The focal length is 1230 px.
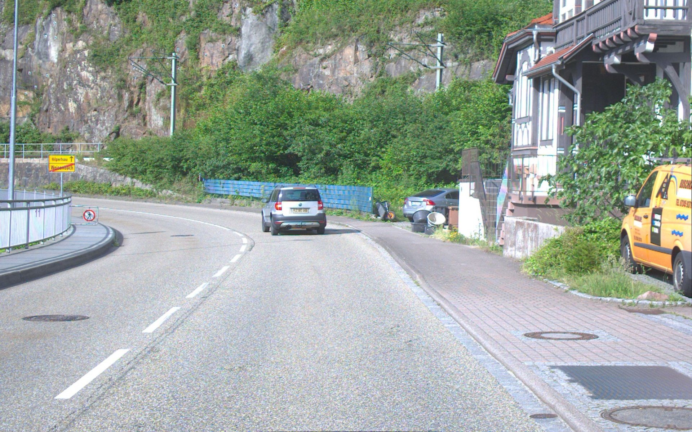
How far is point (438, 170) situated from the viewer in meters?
59.0

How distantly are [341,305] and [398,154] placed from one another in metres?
42.4

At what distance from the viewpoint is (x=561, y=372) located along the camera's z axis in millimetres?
10655

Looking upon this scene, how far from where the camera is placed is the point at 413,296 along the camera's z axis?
1902 centimetres

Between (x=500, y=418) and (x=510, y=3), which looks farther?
(x=510, y=3)

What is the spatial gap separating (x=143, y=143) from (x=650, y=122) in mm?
57602

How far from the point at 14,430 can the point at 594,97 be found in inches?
834

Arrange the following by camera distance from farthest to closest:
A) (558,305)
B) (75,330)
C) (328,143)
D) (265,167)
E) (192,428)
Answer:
(265,167) > (328,143) > (558,305) > (75,330) > (192,428)

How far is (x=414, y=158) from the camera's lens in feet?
196

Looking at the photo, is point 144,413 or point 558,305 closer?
point 144,413

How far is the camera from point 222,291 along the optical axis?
19.4 metres

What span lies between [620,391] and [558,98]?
21.6 metres

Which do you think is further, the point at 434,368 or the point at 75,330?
the point at 75,330

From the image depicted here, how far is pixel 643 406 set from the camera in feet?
29.9

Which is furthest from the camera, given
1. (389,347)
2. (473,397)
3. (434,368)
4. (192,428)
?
(389,347)

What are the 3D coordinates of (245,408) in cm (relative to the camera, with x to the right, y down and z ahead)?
(-72, 143, 905)

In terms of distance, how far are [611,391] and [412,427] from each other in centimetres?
218

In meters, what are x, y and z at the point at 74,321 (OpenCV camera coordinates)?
(-3.35, 1.36, 15.35)

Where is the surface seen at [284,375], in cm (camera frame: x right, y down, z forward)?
(-52, 141, 1067)

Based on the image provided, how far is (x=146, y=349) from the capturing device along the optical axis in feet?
40.9

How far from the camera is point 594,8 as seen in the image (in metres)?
28.7

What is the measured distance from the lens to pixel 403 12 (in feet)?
262

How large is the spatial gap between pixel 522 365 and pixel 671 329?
3.72 m
